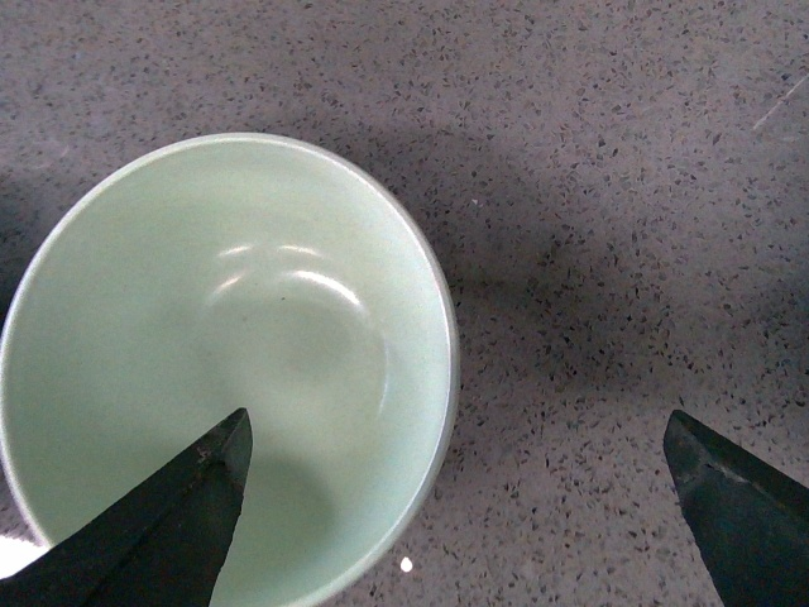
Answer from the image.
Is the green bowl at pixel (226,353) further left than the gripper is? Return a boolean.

True

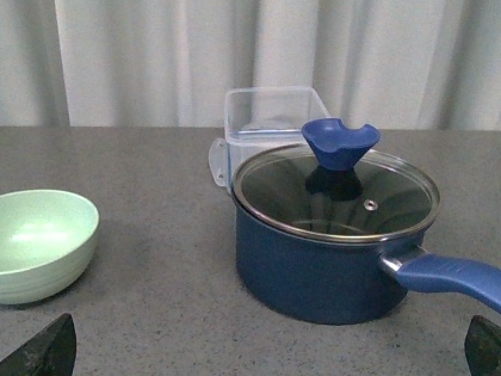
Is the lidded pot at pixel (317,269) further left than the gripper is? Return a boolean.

False

